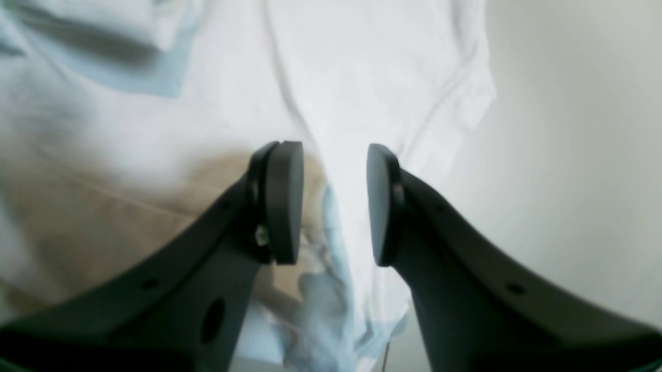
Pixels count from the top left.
Query: What distance is the T-shirt at (361, 61) from the camera at (mm)?
Result: 173
Query: What distance is point (243, 130) from the camera at (mm)?
Result: 163
Query: What distance is point (352, 14) from the camera at (mm)?
Result: 170
Query: What distance is point (8, 89) from the camera at (mm)?
Result: 132
